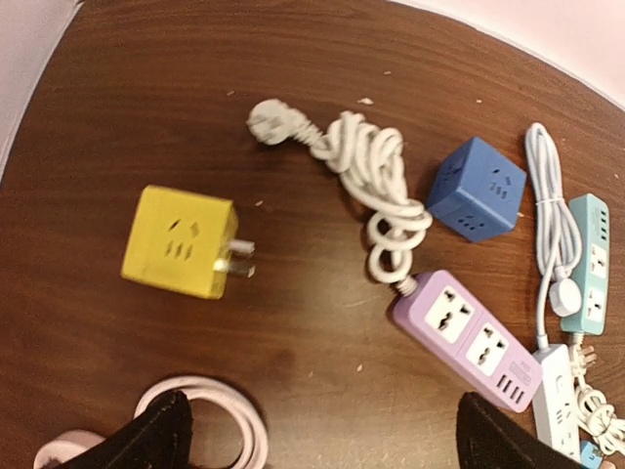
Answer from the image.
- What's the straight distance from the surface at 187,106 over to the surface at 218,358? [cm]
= 21.6
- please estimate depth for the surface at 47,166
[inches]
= 9.1
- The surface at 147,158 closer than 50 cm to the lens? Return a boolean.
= true
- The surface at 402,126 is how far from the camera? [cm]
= 29.3
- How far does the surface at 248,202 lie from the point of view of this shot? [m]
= 0.256
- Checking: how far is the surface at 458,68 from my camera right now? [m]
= 0.323
